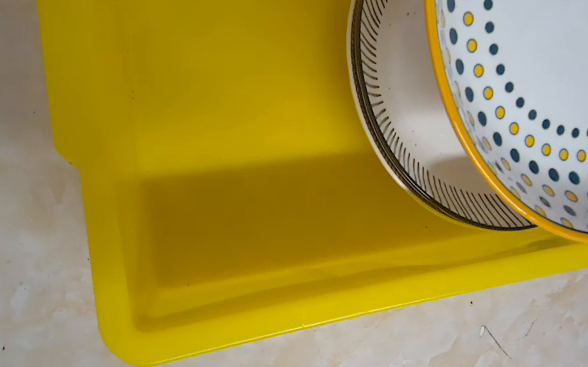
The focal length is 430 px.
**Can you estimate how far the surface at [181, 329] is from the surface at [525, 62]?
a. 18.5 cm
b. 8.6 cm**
a

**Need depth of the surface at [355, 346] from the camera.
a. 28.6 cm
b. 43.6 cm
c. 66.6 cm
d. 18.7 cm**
a

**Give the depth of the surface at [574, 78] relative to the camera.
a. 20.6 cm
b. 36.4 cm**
a

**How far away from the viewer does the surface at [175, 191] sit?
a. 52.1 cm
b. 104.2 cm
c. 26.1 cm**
c

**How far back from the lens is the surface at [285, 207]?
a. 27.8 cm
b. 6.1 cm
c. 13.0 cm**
a

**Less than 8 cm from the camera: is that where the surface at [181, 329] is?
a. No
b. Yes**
a

